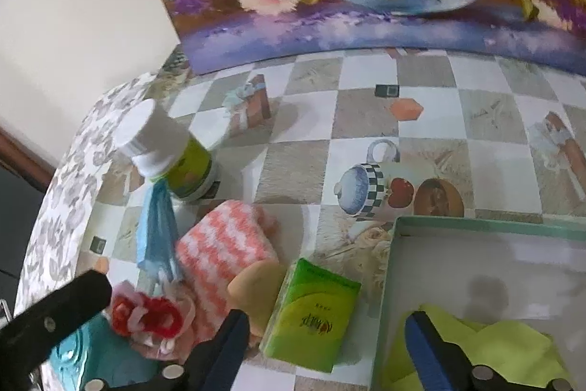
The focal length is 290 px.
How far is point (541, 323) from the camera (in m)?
0.160
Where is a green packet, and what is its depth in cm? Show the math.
Pixel: (310, 318)
Edge pixels: (294, 363), (328, 270)
Size in the image = √((328 − 294)² + (363 − 270)²) = 99 px
True size ≈ 6.2 cm
Distance = focal length × true size / size in the image = 290 × 6.2 / 99 = 18.2 cm
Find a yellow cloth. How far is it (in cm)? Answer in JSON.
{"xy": [513, 349], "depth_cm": 14.7}
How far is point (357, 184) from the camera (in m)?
0.236
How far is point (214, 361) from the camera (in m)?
0.080
